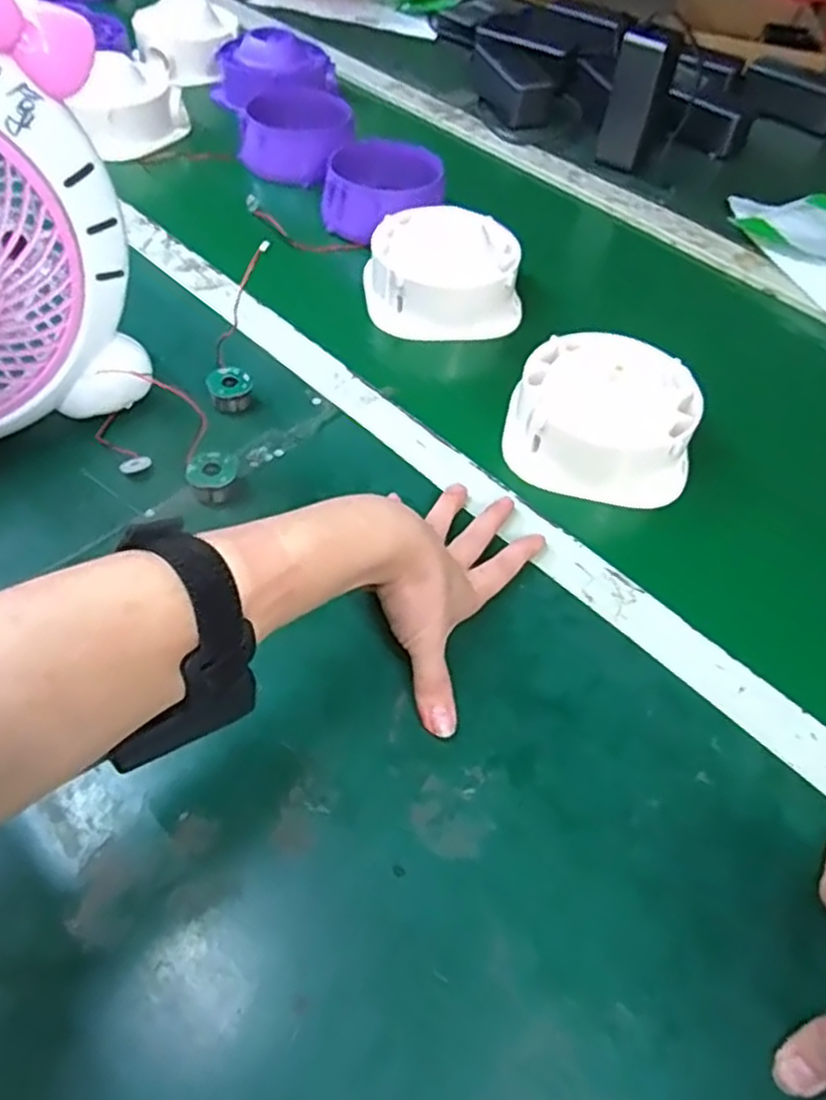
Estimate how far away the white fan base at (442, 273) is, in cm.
64.8
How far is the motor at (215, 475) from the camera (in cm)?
48.6
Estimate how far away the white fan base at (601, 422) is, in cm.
55.0
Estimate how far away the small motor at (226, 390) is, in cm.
54.0
